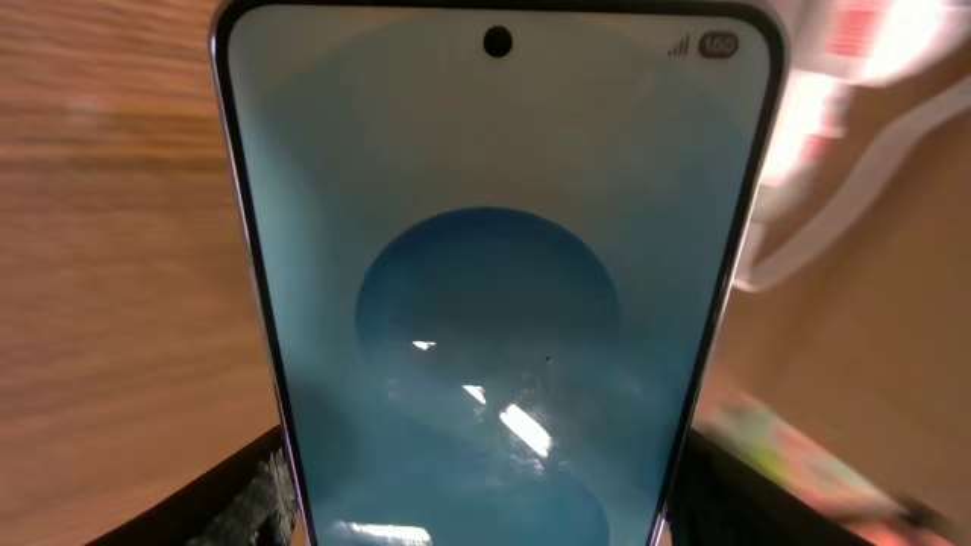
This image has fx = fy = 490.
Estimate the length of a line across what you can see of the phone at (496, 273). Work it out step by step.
Actual size ≈ 6.9 cm
Edge pixels: (254, 273), (730, 273)
Size in the image = 730 - 254 = 476 px
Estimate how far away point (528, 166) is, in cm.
6.5
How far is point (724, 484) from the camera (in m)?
0.070
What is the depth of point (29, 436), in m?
0.140
